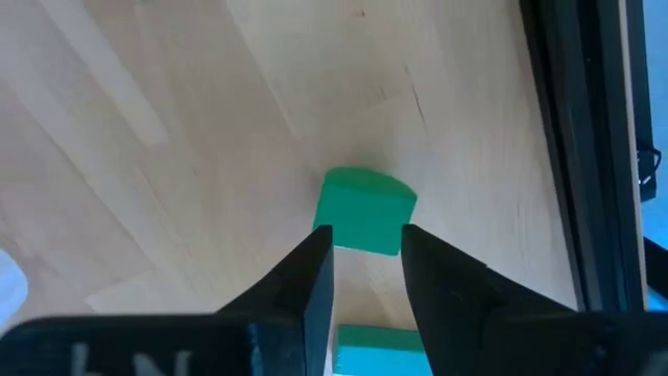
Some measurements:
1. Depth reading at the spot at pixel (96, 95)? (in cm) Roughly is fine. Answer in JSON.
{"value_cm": 14}
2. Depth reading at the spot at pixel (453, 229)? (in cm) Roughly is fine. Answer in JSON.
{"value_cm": 17}
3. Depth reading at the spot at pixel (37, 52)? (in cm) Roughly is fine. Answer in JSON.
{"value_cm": 13}
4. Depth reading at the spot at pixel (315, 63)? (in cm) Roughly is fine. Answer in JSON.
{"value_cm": 13}
